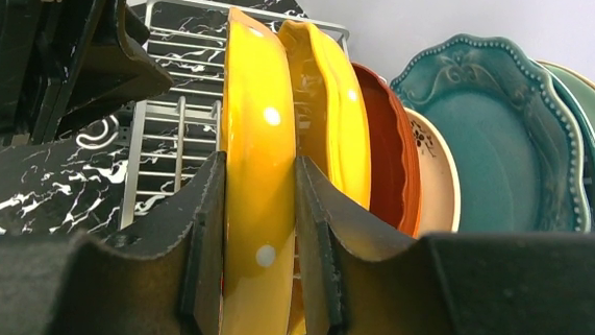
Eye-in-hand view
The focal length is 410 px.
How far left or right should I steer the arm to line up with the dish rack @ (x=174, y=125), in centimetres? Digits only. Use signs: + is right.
-12.1
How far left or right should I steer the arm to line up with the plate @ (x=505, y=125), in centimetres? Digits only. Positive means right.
15.1
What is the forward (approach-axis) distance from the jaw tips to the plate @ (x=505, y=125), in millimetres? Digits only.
73
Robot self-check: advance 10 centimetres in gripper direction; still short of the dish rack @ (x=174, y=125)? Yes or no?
yes
